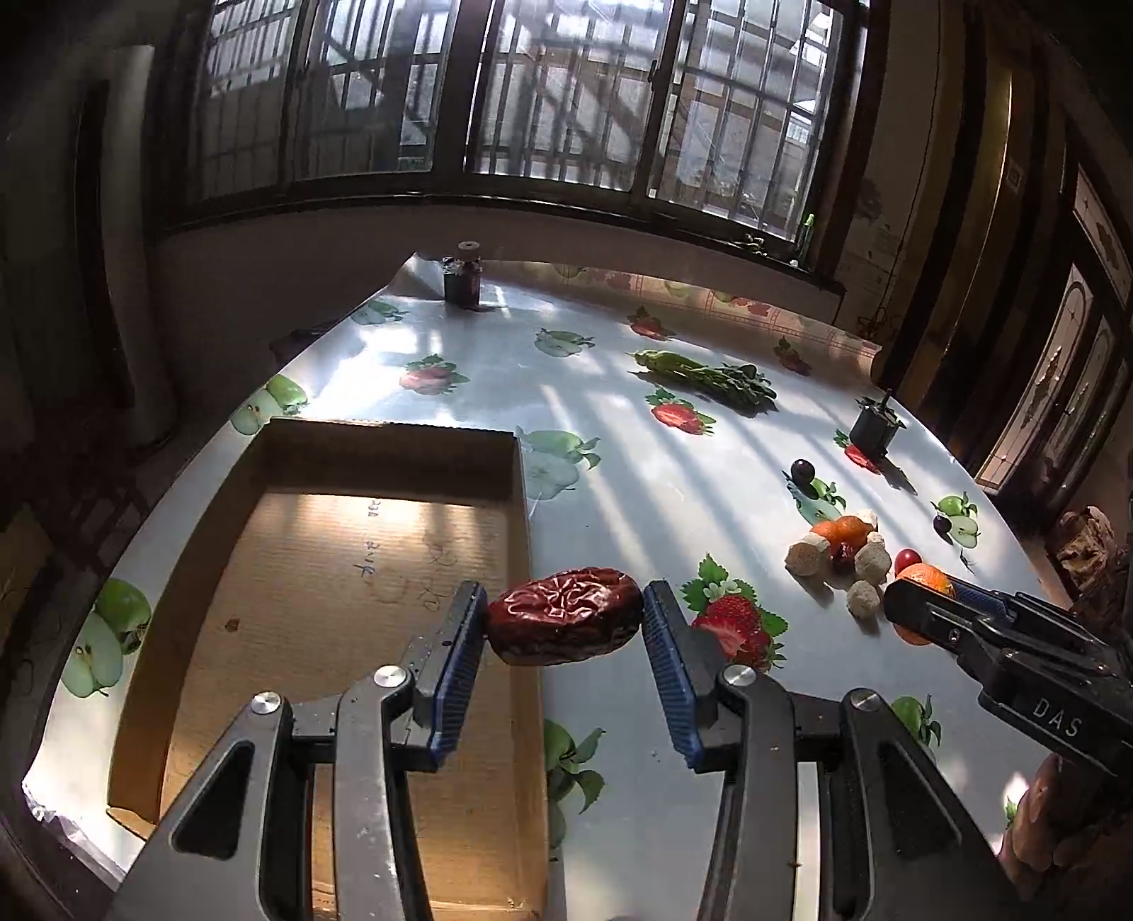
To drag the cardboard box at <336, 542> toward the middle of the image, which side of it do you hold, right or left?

right

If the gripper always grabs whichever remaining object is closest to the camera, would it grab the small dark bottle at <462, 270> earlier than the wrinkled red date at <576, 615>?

no

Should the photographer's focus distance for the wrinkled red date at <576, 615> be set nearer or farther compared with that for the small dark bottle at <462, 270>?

nearer

